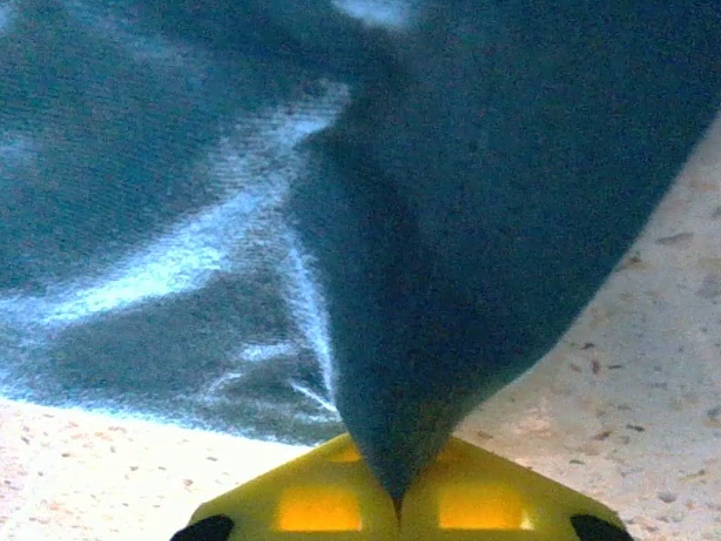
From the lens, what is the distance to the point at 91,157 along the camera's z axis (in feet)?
0.236

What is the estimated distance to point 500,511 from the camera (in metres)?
0.071

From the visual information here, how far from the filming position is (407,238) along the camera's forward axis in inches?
2.70

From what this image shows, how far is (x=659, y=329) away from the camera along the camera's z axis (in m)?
0.065

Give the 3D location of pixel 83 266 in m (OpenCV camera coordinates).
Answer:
(-0.041, -0.001, 0.082)

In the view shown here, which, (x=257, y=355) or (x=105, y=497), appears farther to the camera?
(x=105, y=497)

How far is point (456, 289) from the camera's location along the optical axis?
0.235ft

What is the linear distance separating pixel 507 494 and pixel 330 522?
2.4 centimetres

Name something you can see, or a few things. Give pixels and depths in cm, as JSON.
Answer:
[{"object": "blue cloth", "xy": [431, 194], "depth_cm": 6.5}]

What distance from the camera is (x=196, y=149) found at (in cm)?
6.8

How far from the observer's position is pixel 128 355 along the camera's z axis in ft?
0.305

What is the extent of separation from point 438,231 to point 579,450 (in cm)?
4.5

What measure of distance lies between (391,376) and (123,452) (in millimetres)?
71

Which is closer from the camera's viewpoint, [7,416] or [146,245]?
[146,245]

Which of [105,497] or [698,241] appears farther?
[105,497]

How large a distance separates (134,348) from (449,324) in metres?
0.053

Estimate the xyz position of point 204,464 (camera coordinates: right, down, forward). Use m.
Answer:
(-0.032, 0.040, 0.114)

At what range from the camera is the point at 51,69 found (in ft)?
0.215
